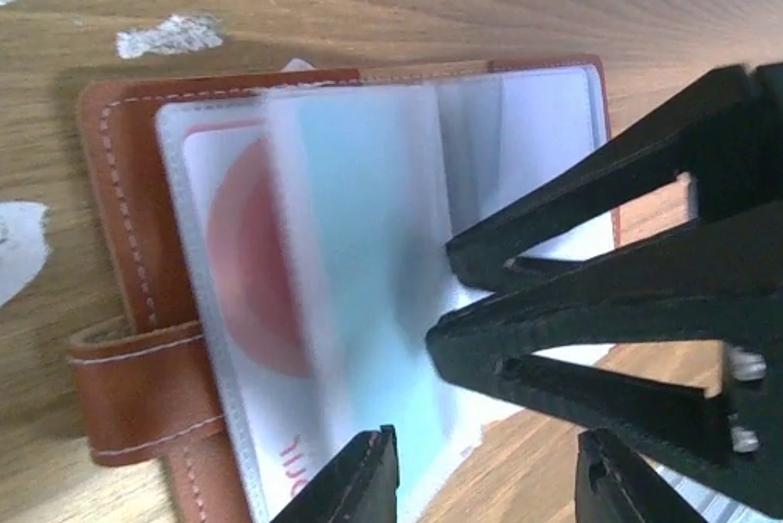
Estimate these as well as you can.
(1) How far are the fingers' ends from the card holder located at 148,390 (cm)? No need to be exact. Reply in plain English.
Solution: roughly 6 cm
